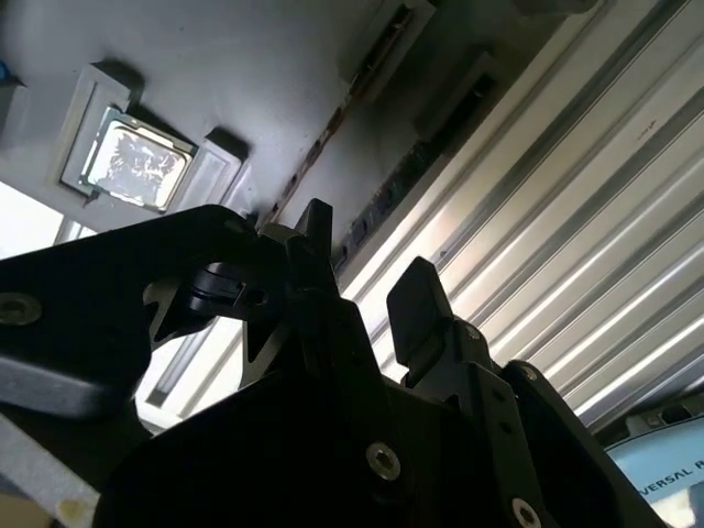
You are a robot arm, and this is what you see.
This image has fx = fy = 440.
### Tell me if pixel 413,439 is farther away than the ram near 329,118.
no

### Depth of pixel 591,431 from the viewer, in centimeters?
27.7

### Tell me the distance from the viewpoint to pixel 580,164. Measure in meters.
0.193

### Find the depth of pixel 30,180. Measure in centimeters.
18.8

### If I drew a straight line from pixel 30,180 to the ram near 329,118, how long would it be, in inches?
5.3

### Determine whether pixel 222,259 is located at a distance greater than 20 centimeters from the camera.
no

